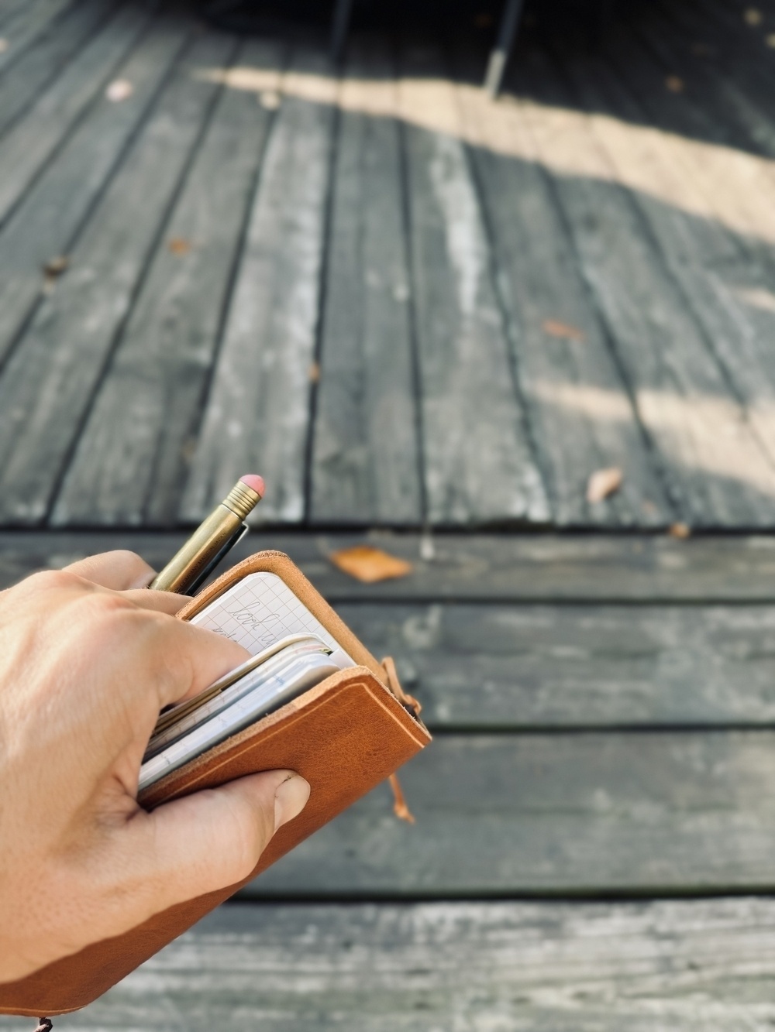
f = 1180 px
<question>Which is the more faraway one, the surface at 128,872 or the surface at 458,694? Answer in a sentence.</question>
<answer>The surface at 458,694 is more distant.</answer>
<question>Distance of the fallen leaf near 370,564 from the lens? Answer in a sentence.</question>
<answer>It's about 105.6 centimeters away.</answer>
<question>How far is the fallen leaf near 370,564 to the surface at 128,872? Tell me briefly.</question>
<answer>Approximately 59.8 centimeters.</answer>
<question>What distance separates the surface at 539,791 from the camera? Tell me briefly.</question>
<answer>Close to 87.3 centimeters.</answer>
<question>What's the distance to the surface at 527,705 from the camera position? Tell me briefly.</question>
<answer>Estimated at 93.6 centimeters.</answer>
